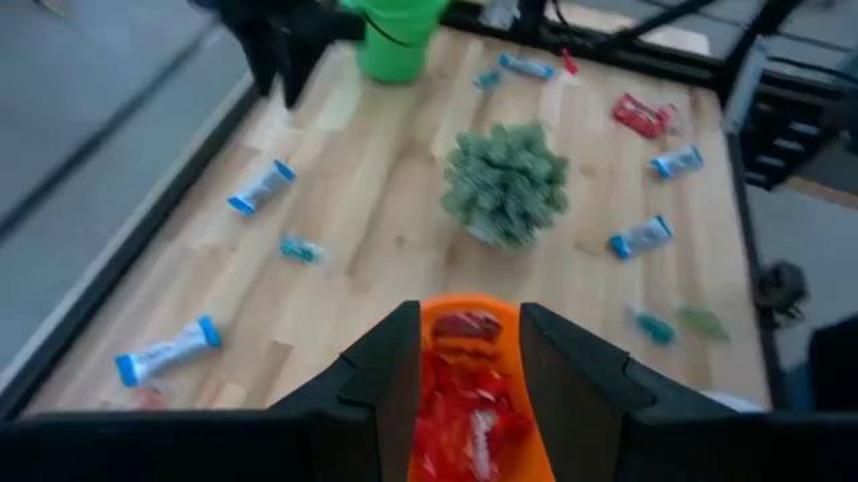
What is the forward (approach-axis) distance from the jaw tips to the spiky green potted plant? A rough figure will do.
14 inches.

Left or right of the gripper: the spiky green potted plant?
Right.

